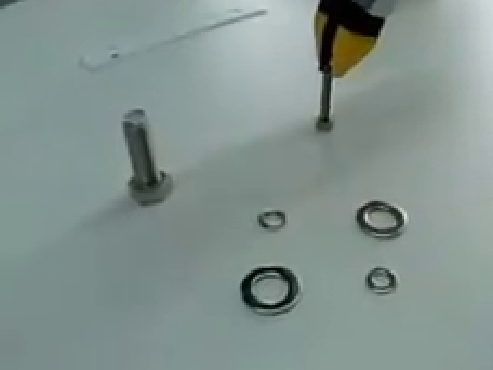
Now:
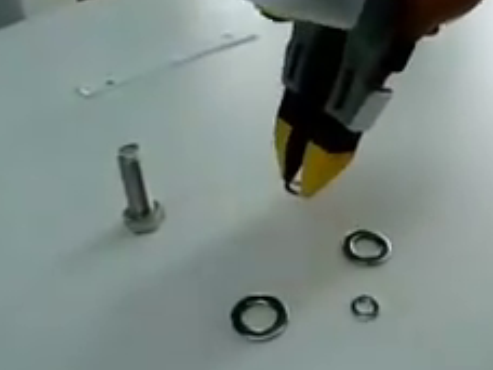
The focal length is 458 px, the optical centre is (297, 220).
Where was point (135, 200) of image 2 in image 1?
[140, 169]
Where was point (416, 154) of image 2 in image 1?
[430, 127]
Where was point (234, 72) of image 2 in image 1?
[242, 46]
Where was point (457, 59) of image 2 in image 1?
[468, 36]
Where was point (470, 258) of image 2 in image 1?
[488, 232]
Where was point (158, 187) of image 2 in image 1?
[165, 157]
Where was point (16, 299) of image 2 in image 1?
[16, 273]
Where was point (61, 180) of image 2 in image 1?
[65, 152]
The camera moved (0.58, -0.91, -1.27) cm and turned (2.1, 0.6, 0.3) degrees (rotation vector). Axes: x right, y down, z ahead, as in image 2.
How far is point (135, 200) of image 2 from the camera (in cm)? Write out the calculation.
In image 1: (140, 169)
Lens distortion: too large to triangulate
Depth by eye ≈ 32.1 cm
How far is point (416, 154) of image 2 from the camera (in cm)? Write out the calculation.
In image 1: (430, 127)
Lens distortion: too large to triangulate
Depth by eye ≈ 42.8 cm
